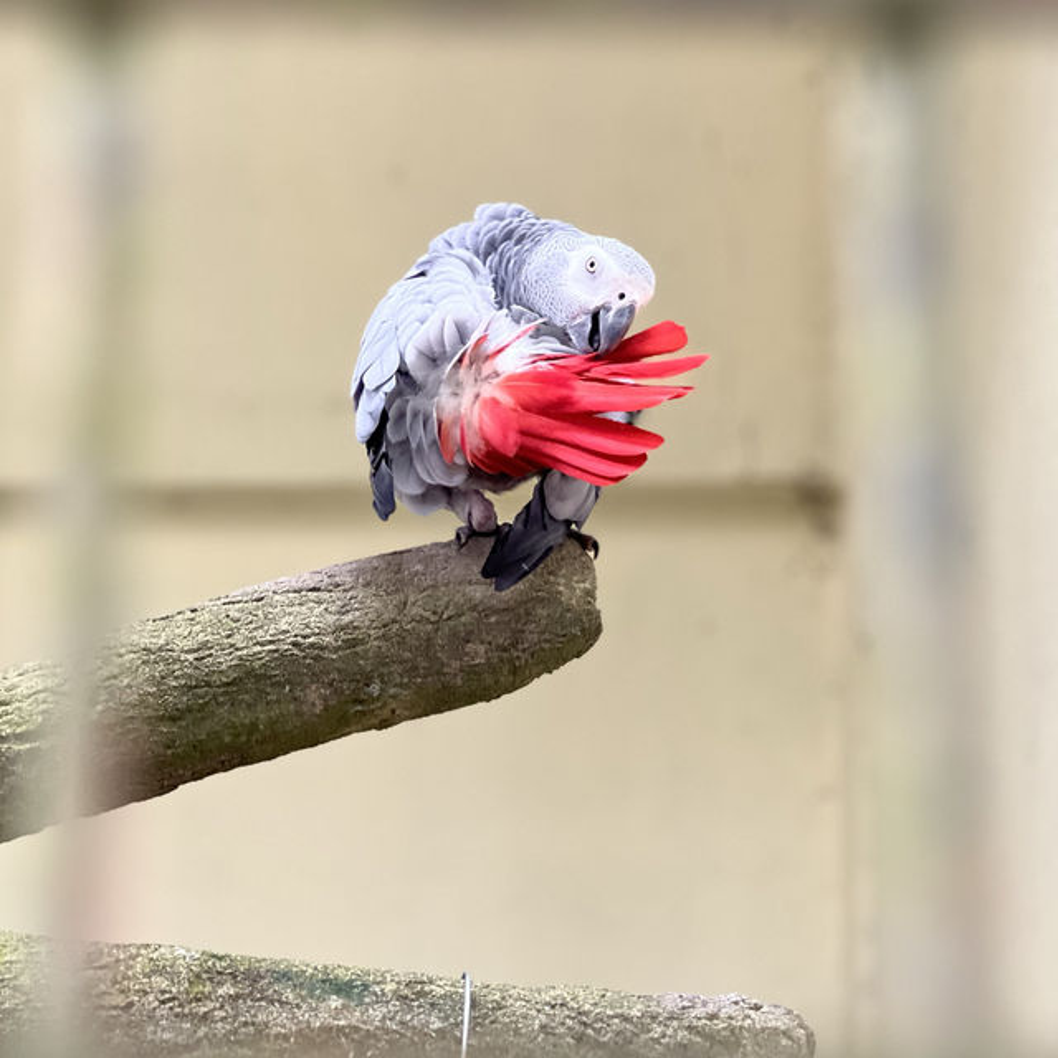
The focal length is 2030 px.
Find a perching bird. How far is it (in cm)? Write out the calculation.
Location: (511, 379)
Edges: (458, 541), (571, 227)
Apparent span = √((571 − 458)² + (541 − 227)²) = 334 px
Actual span ≈ 12.5 cm
Depth = focal length × actual span ÷ apparent span = 2030 × 12.5 ÷ 334 = 76.0 cm
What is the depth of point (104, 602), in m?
0.49
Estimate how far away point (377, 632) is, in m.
0.76
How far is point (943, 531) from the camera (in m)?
0.48
